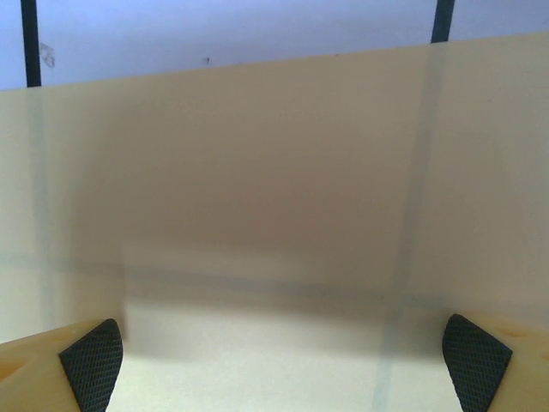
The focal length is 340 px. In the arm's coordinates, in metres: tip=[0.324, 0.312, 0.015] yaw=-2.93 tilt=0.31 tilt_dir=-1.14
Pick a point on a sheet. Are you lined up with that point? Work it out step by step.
Sheet: at (275, 214)
Spot straight below the gripper: (282, 328)
Error right in the picture ≈ -0.001 m
Error up in the picture ≈ 0.034 m
Picture right, in the arm's axes = (cos(yaw), sin(yaw)) = (cos(-2.93), sin(-2.93)) = (-0.978, -0.210)
Picture up, in the arm's axes = (-sin(yaw), cos(yaw)) = (0.210, -0.978)
Move = error right * picture right + error up * picture up = -0.001 * (-0.978, -0.210) + 0.034 * (0.210, -0.978) = (0.008, -0.033) m
Target = tip + move = (0.324, 0.312) + (0.008, -0.033) = (0.332, 0.279) m
Length of the move = sqrt(0.008^2 + (-0.033)^2) = 0.034 m
Lined up (within 0.02 m)? 0.034 >= 0.02, so no
